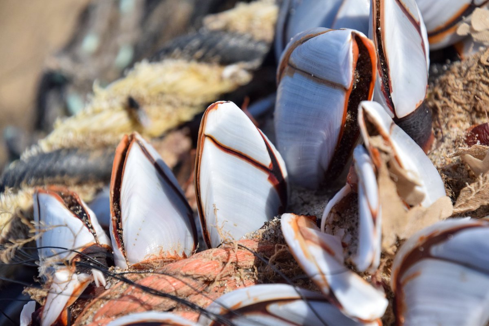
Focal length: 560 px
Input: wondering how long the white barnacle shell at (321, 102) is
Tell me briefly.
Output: The maximum extent of the white barnacle shell at (321, 102) is roughly 3.2 centimetres.
